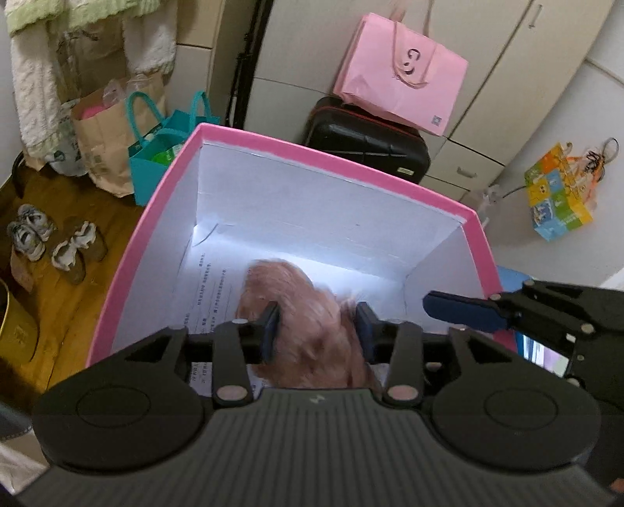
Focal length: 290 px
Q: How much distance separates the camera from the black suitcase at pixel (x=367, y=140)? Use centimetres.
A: About 72.1 centimetres.
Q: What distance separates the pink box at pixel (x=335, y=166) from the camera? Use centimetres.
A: About 17.8 centimetres.
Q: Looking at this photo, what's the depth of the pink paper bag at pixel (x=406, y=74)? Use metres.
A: About 0.654 metres.
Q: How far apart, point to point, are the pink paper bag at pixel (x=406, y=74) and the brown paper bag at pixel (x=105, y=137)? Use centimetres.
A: About 84.7 centimetres.
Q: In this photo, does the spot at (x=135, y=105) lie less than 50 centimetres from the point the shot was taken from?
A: No.
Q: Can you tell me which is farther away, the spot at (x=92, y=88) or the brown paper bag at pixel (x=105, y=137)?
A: The spot at (x=92, y=88).
